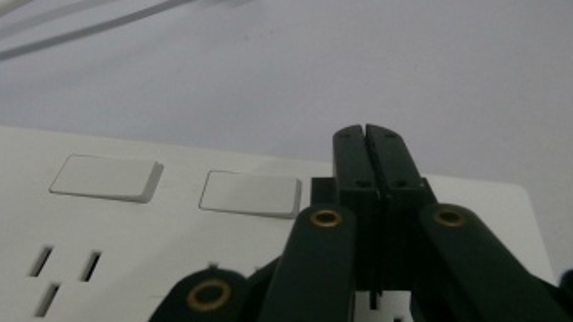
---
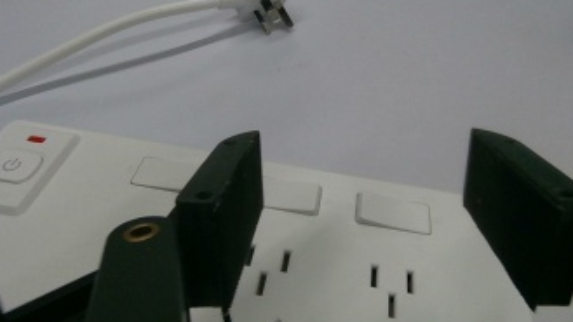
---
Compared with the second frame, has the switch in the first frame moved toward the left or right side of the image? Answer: left
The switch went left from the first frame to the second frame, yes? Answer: no
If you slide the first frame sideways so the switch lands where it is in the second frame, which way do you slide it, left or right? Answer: right
